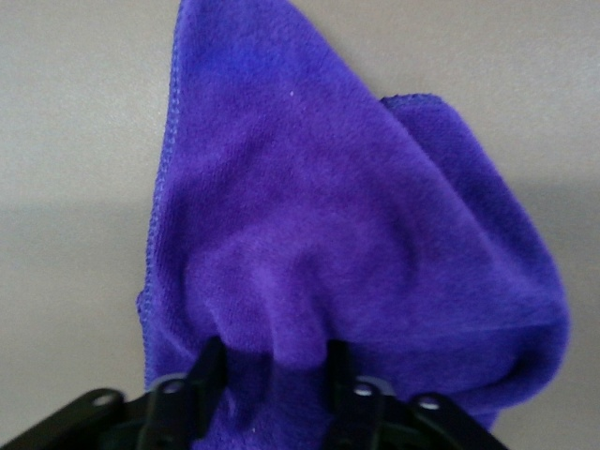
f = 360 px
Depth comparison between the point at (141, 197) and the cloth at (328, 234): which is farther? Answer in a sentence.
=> The point at (141, 197) is farther.
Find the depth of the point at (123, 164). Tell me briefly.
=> Estimated at 6 inches.
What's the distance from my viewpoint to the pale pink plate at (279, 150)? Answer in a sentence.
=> This photo doesn't show any pale pink plate.
